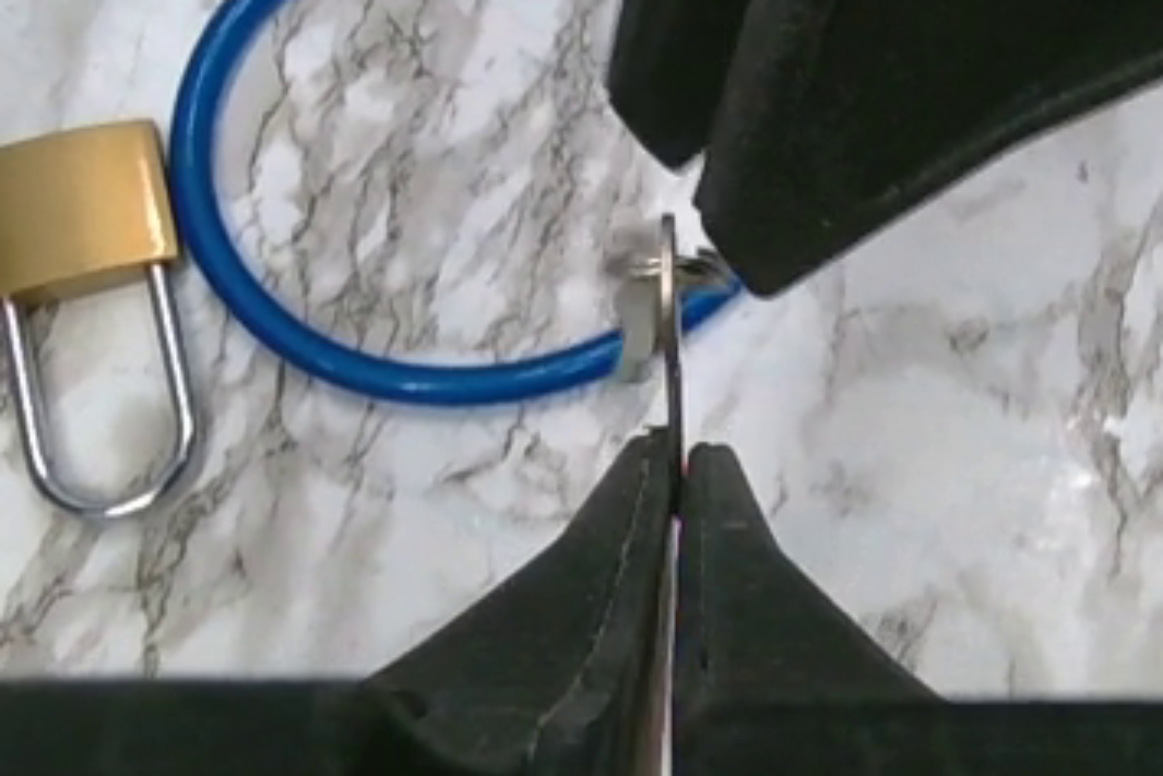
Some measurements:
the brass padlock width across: 0.047 meters
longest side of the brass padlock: 0.112 meters
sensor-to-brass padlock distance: 0.360 meters
